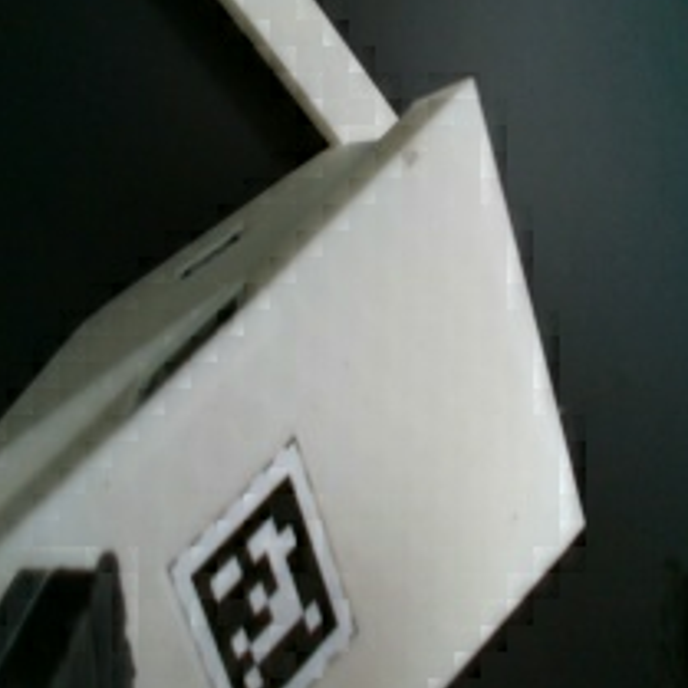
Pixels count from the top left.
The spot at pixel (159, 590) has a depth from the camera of 9.2 centimeters.
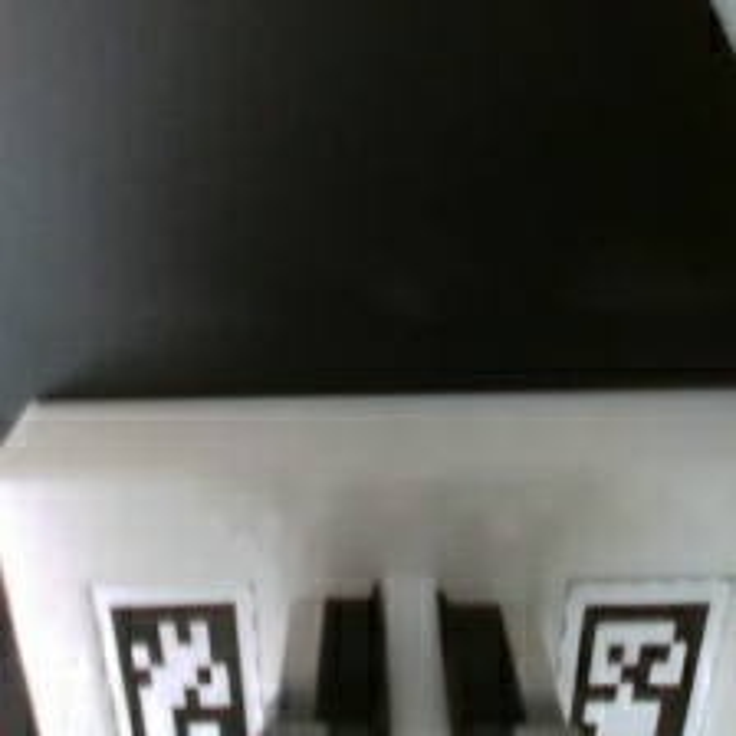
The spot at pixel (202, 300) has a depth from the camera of 8.5 centimeters.
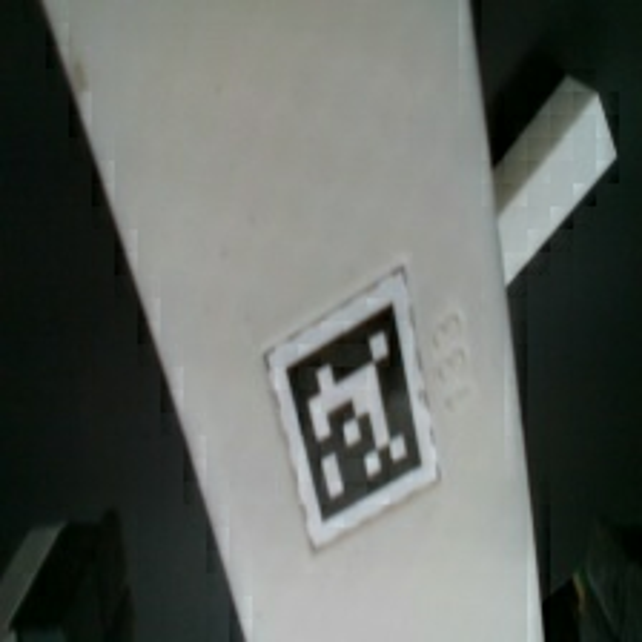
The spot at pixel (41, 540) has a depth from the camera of 6.8 centimeters.
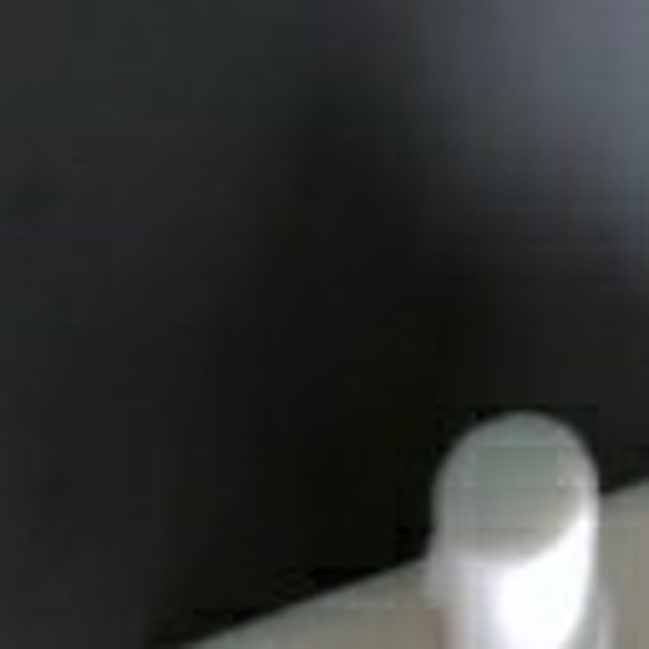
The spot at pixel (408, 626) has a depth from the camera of 13.0 centimeters.
